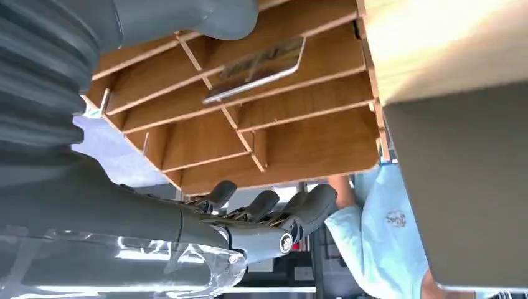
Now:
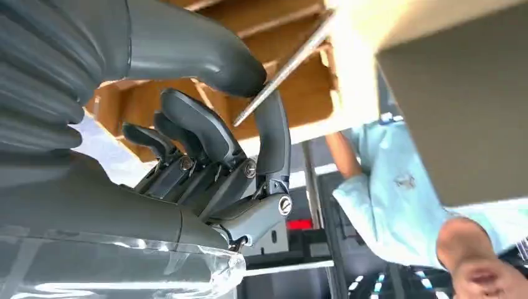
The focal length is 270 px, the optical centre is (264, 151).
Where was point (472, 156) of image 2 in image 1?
[469, 235]
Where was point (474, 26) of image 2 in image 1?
[479, 96]
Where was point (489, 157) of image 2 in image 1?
[485, 239]
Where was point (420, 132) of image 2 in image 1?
[421, 199]
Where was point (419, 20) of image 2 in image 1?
[429, 83]
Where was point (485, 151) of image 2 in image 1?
[481, 231]
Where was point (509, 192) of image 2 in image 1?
[501, 280]
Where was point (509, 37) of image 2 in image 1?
[510, 114]
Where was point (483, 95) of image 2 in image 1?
[483, 171]
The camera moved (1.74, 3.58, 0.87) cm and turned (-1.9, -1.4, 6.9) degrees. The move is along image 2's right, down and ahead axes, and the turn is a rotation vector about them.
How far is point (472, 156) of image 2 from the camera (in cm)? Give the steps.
Same point in image 1: (469, 235)
Lens distortion: small
Corrected for the turn = (469, 235) rotated by (1.9, 1.4, -6.9) degrees = (486, 201)
Parallax in y = 201 - 156 = 45 px
Pixels from centre = 201 - 151 = 50 px
Depth = (focal length × move down - pixels from centre × move ahead) / parallax = (270 × 3.58 - 50 × 0.87) / 45 = (966.6 - 43.5) / 45 = 923.1 / 45 = 20.5 cm
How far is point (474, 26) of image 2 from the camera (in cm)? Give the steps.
Same point in image 1: (479, 96)
Lens distortion: small
Corrected for the turn = (479, 96) rotated by (1.9, 1.4, -6.9) degrees = (483, 59)
Parallax in y = 59 - 26 = 33 px
Pixels from centre = 59 - 151 = -92 px
Depth = (focal length × move down - pixels from centre × move ahead) / parallax = (270 × 3.58 - (-92) × 0.87) / 33 = (966.6 - (-80.04)) / 33 = 1046.64 / 33 = 31.7 cm
